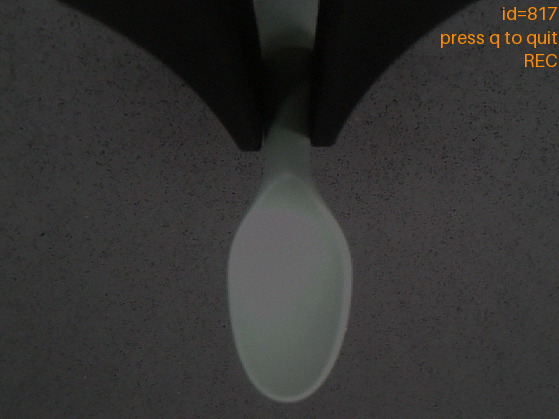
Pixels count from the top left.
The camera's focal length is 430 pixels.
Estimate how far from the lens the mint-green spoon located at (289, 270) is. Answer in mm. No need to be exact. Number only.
115
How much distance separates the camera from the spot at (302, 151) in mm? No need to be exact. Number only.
116
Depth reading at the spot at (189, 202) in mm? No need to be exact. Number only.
433
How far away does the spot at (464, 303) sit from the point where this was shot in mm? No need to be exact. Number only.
472
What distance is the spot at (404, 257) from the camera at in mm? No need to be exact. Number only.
451
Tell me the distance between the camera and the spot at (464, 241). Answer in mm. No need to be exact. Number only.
441
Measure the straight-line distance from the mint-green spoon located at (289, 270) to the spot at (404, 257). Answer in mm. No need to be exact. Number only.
357
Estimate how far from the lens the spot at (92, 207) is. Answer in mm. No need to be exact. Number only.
438
